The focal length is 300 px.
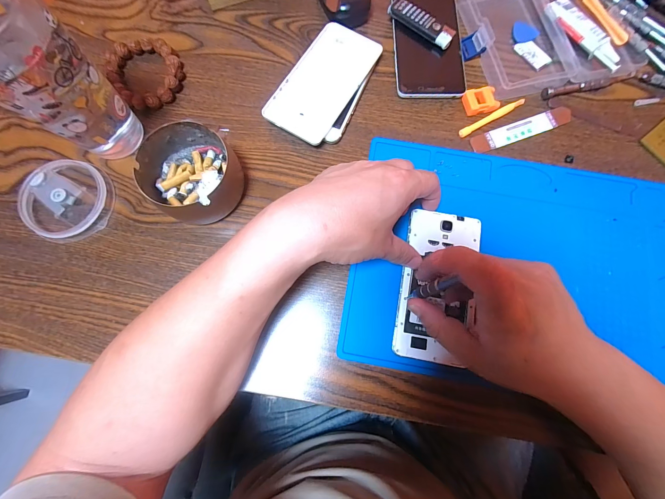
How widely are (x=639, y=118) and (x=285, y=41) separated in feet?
1.344

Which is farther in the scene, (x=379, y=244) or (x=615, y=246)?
(x=615, y=246)

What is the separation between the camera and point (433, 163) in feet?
1.028

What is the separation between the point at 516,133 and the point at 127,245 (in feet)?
1.394

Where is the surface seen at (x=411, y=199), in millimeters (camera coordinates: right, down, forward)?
(63, -40, 234)

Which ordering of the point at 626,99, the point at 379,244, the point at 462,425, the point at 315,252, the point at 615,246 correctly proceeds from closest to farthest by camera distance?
the point at 315,252, the point at 379,244, the point at 462,425, the point at 615,246, the point at 626,99

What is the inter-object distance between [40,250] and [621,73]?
0.662 m

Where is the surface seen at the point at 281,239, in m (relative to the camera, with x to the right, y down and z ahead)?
(-0.033, -0.006, 0.192)

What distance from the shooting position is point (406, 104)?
33.1 centimetres

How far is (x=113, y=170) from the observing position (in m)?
0.315

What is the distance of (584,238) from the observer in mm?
302

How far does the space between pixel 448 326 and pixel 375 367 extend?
0.084 m

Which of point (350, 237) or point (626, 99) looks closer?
point (350, 237)

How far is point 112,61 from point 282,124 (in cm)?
20.6

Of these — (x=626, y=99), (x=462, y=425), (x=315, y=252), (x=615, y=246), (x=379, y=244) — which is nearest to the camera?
(x=315, y=252)

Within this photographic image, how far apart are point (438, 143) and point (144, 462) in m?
0.380

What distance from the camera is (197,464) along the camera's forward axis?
44.0 cm

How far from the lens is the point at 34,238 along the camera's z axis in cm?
29.7

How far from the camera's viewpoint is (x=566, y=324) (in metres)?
0.195

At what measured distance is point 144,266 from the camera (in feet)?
0.957

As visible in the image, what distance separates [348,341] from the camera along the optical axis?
0.901ft

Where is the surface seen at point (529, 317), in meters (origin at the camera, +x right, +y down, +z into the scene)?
(0.121, 0.042, 0.181)

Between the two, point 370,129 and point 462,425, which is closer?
point 462,425
